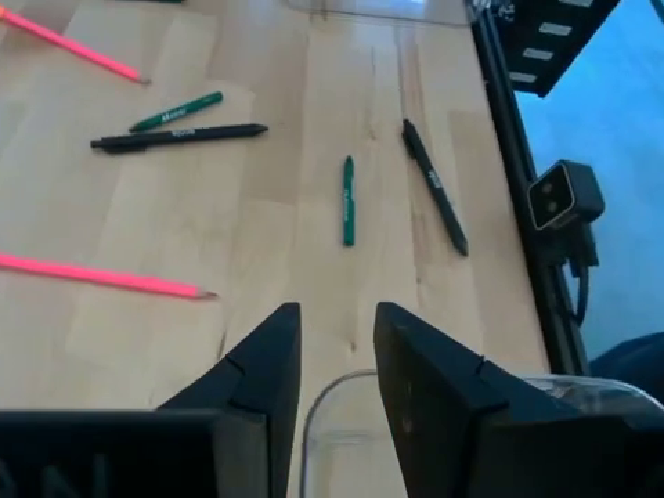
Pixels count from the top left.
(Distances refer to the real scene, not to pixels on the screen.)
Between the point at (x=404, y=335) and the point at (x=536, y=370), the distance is 0.286 m.
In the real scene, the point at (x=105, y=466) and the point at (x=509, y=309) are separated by 0.355 m, point to point.
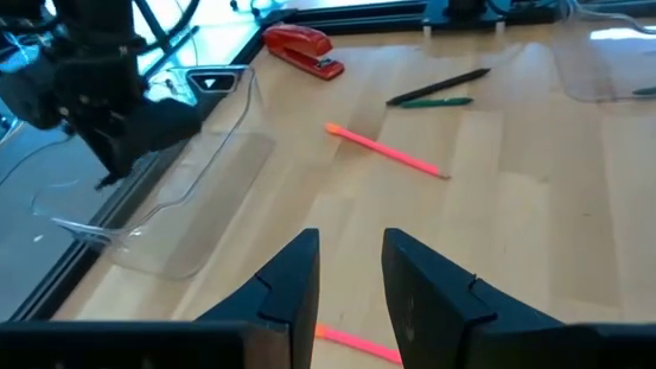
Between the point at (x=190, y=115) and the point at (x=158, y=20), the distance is 3.402 m.
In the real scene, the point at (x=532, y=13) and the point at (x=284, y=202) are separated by 0.470 m, point to point.
